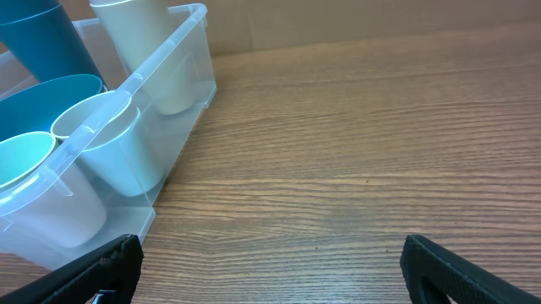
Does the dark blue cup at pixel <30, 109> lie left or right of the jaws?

left

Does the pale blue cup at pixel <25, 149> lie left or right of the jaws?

left

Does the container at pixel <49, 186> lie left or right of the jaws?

left

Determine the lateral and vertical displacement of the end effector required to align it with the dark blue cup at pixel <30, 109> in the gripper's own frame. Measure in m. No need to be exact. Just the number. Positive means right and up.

[-0.33, -0.03]

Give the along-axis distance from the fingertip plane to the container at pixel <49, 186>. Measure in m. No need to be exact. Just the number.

0.07

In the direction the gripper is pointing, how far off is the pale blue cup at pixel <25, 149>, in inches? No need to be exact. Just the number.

6

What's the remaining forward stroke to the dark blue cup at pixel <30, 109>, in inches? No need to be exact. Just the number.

12

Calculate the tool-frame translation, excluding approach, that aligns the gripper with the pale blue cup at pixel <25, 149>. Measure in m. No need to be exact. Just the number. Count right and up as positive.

[-0.23, -0.03]

